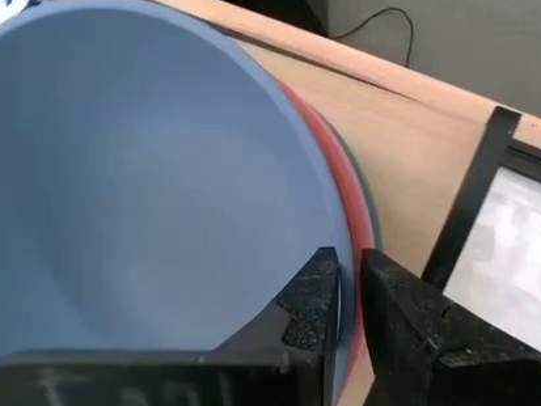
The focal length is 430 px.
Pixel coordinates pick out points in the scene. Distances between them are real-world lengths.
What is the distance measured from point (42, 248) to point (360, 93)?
0.16 metres

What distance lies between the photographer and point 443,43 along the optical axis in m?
1.07

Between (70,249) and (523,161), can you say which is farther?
(523,161)

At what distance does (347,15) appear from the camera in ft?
3.82

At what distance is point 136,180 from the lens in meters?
0.17

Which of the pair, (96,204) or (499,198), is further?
(499,198)

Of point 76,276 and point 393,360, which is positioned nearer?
point 393,360

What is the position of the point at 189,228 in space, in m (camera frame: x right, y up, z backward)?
(-0.030, -0.010, -0.163)

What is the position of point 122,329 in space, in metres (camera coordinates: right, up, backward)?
(-0.056, -0.048, -0.169)

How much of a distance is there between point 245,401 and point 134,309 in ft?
0.48

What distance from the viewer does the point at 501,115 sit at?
6.35 inches

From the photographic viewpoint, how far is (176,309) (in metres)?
0.17

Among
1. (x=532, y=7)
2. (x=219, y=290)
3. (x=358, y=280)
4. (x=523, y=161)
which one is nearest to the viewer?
(x=358, y=280)

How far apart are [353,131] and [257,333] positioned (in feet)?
0.52

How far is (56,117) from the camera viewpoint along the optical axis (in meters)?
0.15

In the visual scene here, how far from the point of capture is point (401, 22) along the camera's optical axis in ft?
3.65

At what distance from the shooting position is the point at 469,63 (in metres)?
1.05

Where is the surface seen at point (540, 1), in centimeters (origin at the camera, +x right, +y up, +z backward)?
(67.7, 50.5, -99.1)

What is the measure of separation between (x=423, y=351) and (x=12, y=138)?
5.94 inches

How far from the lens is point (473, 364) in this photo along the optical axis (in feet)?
0.16

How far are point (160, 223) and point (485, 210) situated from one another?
10.17 inches

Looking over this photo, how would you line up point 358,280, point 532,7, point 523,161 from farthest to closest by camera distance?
point 532,7, point 523,161, point 358,280

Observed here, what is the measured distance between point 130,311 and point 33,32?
0.10 meters
